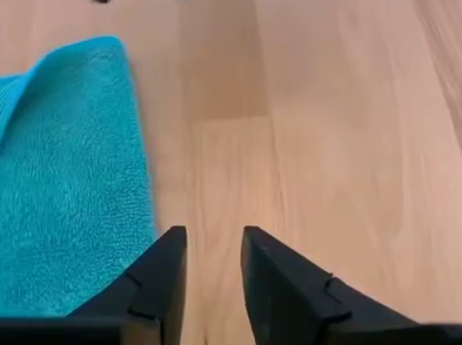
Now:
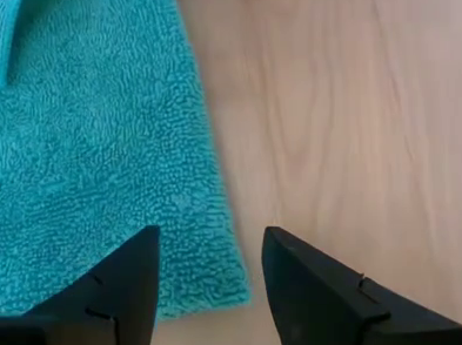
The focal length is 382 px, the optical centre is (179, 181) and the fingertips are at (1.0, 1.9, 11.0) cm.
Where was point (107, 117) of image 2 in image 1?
[76, 193]
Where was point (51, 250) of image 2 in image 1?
[18, 293]
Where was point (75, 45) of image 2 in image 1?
[57, 133]
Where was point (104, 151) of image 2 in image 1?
[70, 219]
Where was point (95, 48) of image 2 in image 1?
[73, 139]
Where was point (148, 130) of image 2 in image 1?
[107, 207]
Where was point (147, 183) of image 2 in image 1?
[102, 247]
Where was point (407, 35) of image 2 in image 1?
[291, 162]
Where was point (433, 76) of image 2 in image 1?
[305, 191]
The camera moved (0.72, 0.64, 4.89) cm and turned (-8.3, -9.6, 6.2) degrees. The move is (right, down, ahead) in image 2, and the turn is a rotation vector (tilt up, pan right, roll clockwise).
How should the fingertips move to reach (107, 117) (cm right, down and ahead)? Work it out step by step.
Match in image 1: (76, 193)
Lens distortion: small
Without the rotation = (76, 193) rotated by (8.3, 9.6, -6.2) degrees = (141, 145)
Parallax in x = 141 - 107 = 34 px
Pixels from centre = 141 - 179 = -38 px
Depth = (focal length × move right - pixels from centre × move ahead) / parallax = (382 × 0.72 - (-38) × 4.89) / 34 = (275.04 - (-185.82)) / 34 = 460.86 / 34 = 13.6 cm
Right of the camera = (x - centre x) × depth / focal length = (107 - 179) × 13.6 / 382 = -2.6 cm
Down from the camera = (y - centre y) × depth / focal length = (117 - 181) × 13.6 / 382 = -2.3 cm
From the fingertips = (right, down, depth) - fingertips = (-2.6, -2.3, 13.6) - (1.0, 1.9, 11.0) = (-3.6, -4.2, 2.6) cm
Between the fingers? no
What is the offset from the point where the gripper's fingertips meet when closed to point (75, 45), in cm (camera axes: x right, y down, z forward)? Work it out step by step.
Match in image 1: (57, 133)
Lens distortion: small
Without the rotation = (57, 133) rotated by (8.3, 9.6, -6.2) degrees = (115, 88)
Parallax in y = 88 - 45 = 43 px
Pixels from centre = 88 - 181 = -93 px
Depth = (focal length × move down - pixels from centre × move ahead) / parallax = (382 × 0.64 - (-93) × 4.89) / 43 = (244.48 - (-454.77)) / 43 = 699.25 / 43 = 16.3 cm
Right of the camera = (x - centre x) × depth / focal length = (75 - 179) × 16.3 / 382 = -4.4 cm
Down from the camera = (y - centre y) × depth / focal length = (45 - 181) × 16.3 / 382 = -5.8 cm
From the fingertips = (right, down, depth) - fingertips = (-4.4, -5.8, 16.3) - (1.0, 1.9, 11.0) = (-5.4, -7.7, 5.3) cm
Between the fingers? no
